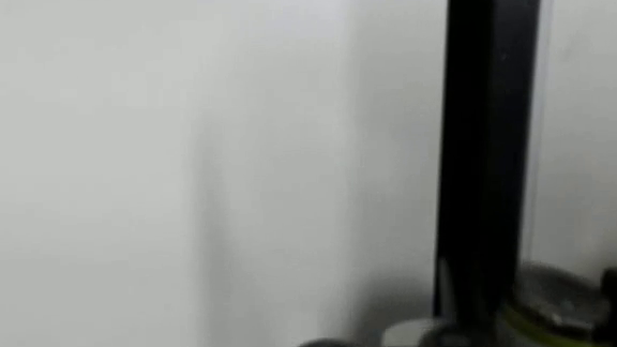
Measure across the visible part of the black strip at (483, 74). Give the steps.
Real size ≈ 1.8 cm
Opposite edges: (446, 72), (533, 78)
Size in pixels = √((533 - 446)² + (78 - 72)²) = 87 px
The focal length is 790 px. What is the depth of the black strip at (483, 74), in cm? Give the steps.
Distance = focal length · real size / size in pixels = 790 · 1.8 / 87 = 16.3 cm
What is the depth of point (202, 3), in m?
0.16
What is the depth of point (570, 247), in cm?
16.5
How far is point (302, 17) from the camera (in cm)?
16.1
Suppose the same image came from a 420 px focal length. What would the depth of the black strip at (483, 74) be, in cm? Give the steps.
Distance = focal length · real size / size in pixels = 420 · 1.8 / 87 = 8.7 cm
